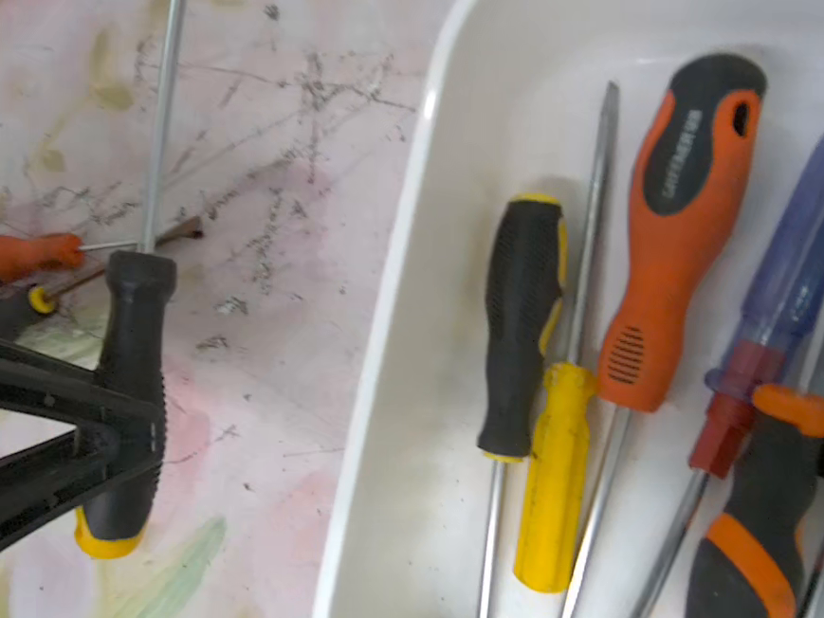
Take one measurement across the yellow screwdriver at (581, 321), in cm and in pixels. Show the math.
Actual span ≈ 16.2 cm
Edge pixels: (539, 592), (618, 88)
Span in the image = √((618 − 539)² + (592 − 88)²) = 510 px
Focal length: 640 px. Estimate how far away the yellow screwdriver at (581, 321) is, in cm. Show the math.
Depth = focal length × actual span / span in the image = 640 × 16.2 / 510 = 20.3 cm
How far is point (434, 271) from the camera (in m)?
0.203
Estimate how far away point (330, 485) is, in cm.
26.1
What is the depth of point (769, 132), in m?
0.204
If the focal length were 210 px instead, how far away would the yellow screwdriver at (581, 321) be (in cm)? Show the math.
Depth = focal length × actual span / span in the image = 210 × 16.2 / 510 = 6.7 cm
